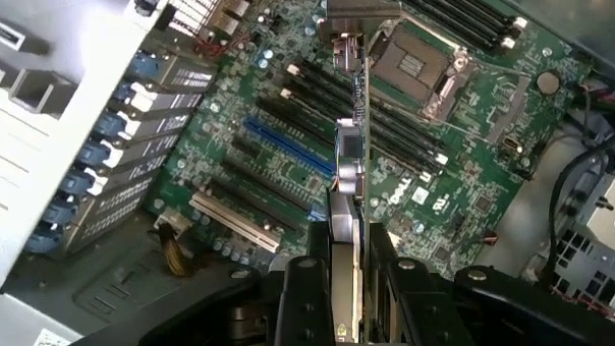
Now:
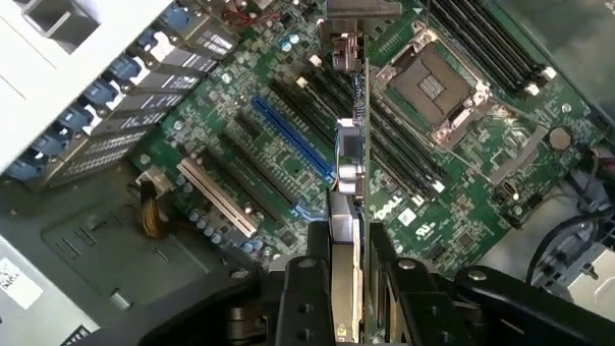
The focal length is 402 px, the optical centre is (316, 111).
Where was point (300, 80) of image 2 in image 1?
[284, 92]
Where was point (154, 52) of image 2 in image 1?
[135, 103]
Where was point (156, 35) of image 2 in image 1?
[132, 86]
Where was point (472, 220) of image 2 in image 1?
[484, 182]
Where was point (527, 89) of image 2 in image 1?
[503, 43]
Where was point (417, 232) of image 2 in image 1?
[434, 207]
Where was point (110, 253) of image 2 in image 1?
[143, 301]
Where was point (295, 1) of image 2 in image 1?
[260, 18]
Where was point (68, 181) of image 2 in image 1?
[88, 243]
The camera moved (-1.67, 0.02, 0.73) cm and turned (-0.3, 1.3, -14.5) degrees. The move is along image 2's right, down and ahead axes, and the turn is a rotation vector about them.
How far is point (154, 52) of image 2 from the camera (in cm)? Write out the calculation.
In image 1: (135, 103)
Lens distortion: small
With the camera's turn undone = (135, 103) rotated by (0.3, -1.3, 14.5) degrees = (132, 54)
Parallax in x = 132 - 154 = -22 px
Pixels from centre = 132 - 316 = -184 px
Depth = (focal length × move right - pixels from centre × move ahead) / parallax = (402 × (-1.67) - (-184) × 0.73) / (-22) = (-671.34 - (-134.32)) / (-22) = -537.02 / (-22) = 24.4 cm
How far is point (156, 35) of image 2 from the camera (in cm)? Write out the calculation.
In image 1: (132, 86)
Lens distortion: small
With the camera's turn undone = (132, 86) rotated by (0.3, -1.3, 14.5) degrees = (133, 37)
Parallax in x = 133 - 156 = -23 px
Pixels from centre = 133 - 316 = -183 px
Depth = (focal length × move right - pixels from centre × move ahead) / parallax = (402 × (-1.67) - (-183) × 0.73) / (-23) = (-671.34 - (-133.59)) / (-23) = -537.75 / (-23) = 23.4 cm
